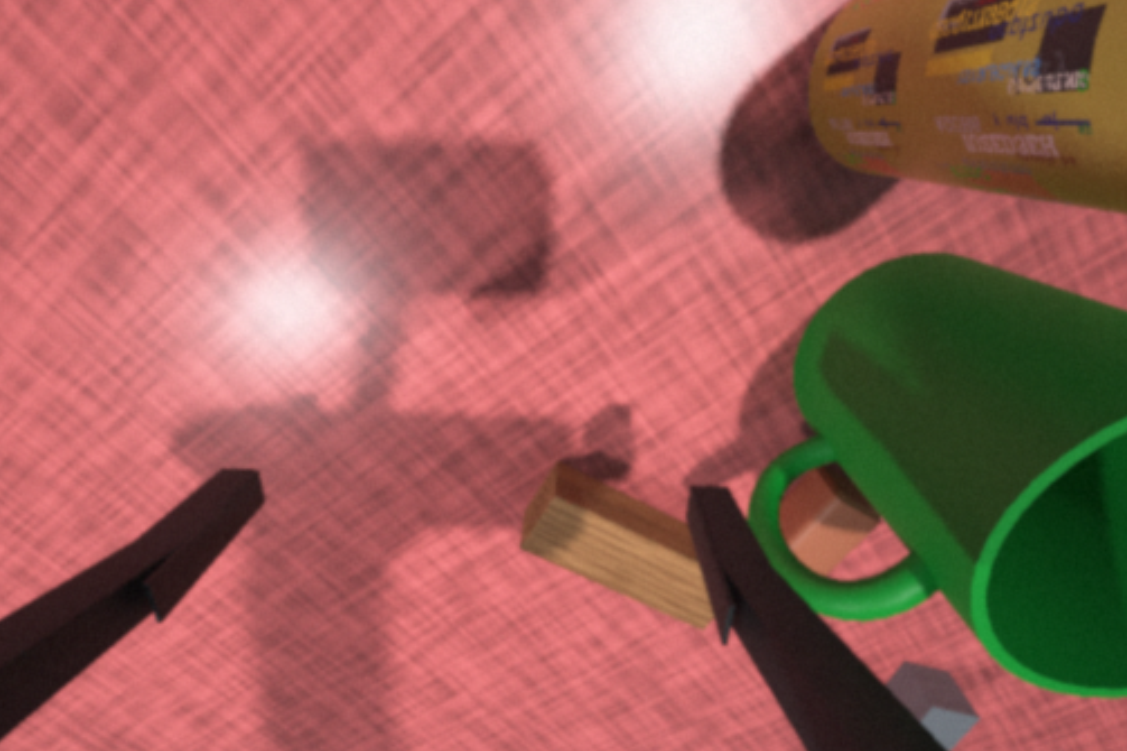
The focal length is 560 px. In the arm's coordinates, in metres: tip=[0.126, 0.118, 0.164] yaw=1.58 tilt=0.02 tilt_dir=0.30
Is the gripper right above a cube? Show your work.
Cube: pixel (935, 702)
Where the gripper would land: (507, 371)
Offset right in the image ≈ 0.192 m
Offset up in the image ≈ -0.145 m
Image right, in the arm's axes = (cos(yaw), sin(yaw)) = (cos(1.58), sin(1.58)) = (-0.009, 1.000)
Image up, in the arm's axes = (-sin(yaw), cos(yaw)) = (-1.000, -0.009)
Move = offset right * image right + offset up * image up = 0.192 * (-0.009, 1.000) + (-0.145) * (-1.000, -0.009) = (0.143, 0.193) m
New position = tip + move = (0.126, 0.118) + (0.143, 0.193) = (0.269, 0.311) m
Distance to move = sqrt(0.143^2 + 0.193^2) = 0.240 m
Lined up (within 0.02 m)? 0.240 >= 0.02, so no
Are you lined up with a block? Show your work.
Block: pixel (617, 543)
Where the gripper would land: (507, 371)
Offset right in the image ≈ 0.043 m
Offset up in the image ≈ -0.059 m
Image right, in the arm's axes = (cos(yaw), sin(yaw)) = (cos(1.58), sin(1.58)) = (-0.009, 1.000)
Image up, in the arm's axes = (-sin(yaw), cos(yaw)) = (-1.000, -0.009)
Move = offset right * image right + offset up * image up = 0.043 * (-0.009, 1.000) + (-0.059) * (-1.000, -0.009) = (0.059, 0.044) m
New position = tip + move = (0.126, 0.118) + (0.059, 0.044) = (0.185, 0.162) m
Distance to move = sqrt(0.059^2 + 0.044^2) = 0.074 m
Lined up (within 0.02 m)? 0.074 >= 0.02, so no
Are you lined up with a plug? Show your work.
Plug: pixel (825, 518)
Where the gripper would land: (507, 371)
Offset right in the image ≈ 0.120 m
Offset up in the image ≈ -0.045 m
Image right, in the arm's axes = (cos(yaw), sin(yaw)) = (cos(1.58), sin(1.58)) = (-0.009, 1.000)
Image up, in the arm's axes = (-sin(yaw), cos(yaw)) = (-1.000, -0.009)
Move = offset right * image right + offset up * image up = 0.120 * (-0.009, 1.000) + (-0.045) * (-1.000, -0.009) = (0.044, 0.120) m
New position = tip + move = (0.126, 0.118) + (0.044, 0.120) = (0.170, 0.238) m
Distance to move = sqrt(0.044^2 + 0.120^2) = 0.128 m
Lined up (within 0.02 m)? 0.128 >= 0.02, so no
